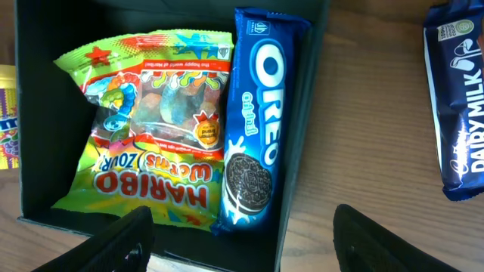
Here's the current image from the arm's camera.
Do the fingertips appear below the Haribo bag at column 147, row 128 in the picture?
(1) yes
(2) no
1
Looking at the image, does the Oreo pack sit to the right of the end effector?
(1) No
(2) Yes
2
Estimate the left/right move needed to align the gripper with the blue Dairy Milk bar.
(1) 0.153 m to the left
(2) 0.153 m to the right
2
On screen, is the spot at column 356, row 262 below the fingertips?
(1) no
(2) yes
2
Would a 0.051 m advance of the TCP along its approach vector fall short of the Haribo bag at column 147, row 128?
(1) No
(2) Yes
2
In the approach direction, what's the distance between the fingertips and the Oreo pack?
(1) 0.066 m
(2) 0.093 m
2
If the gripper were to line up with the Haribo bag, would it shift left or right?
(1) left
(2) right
1
